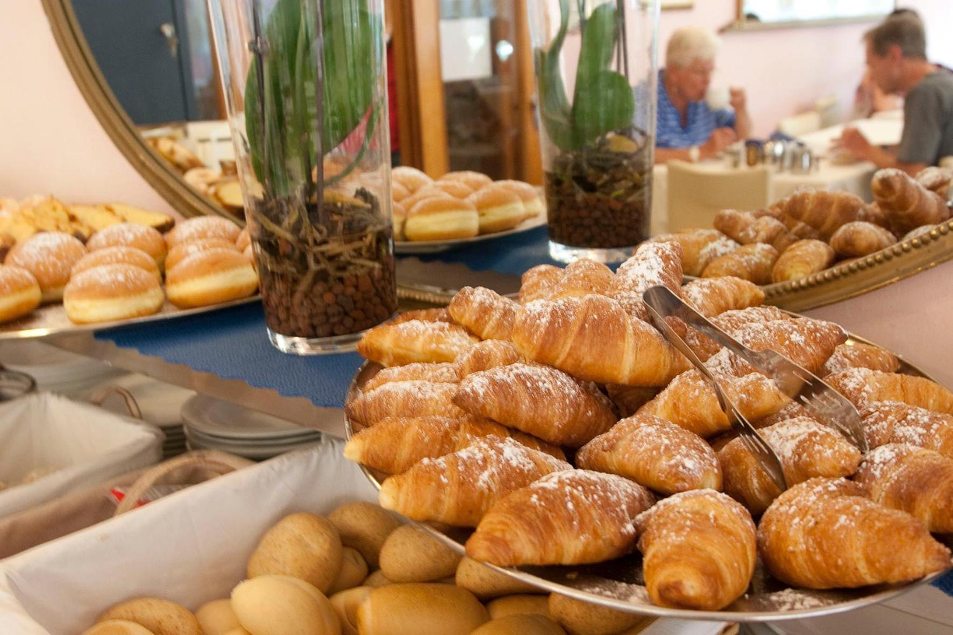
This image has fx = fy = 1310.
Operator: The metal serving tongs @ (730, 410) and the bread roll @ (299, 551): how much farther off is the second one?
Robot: About 22.8cm.
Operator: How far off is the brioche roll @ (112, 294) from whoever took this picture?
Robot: About 111.9cm.
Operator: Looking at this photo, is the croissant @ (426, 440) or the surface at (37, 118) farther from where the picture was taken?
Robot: The surface at (37, 118).
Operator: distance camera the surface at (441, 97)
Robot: About 121.9cm.
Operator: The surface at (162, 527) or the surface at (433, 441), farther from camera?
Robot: The surface at (162, 527).
